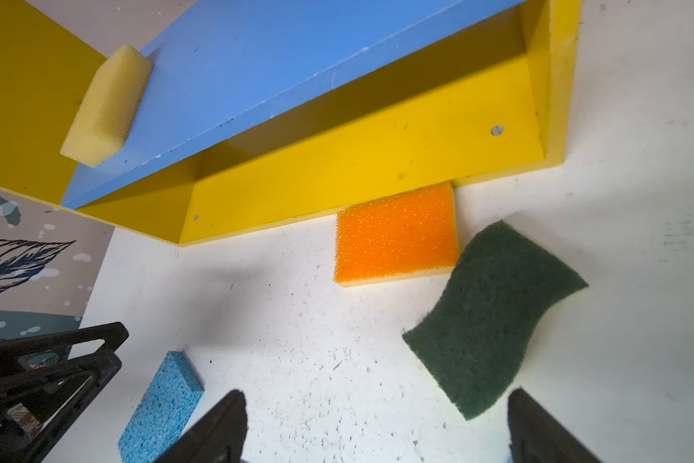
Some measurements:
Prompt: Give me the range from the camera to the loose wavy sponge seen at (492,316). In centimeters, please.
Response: The loose wavy sponge seen at (492,316) sits about 19.0 cm away.

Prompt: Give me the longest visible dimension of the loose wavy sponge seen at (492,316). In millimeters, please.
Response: Estimated 110 mm.

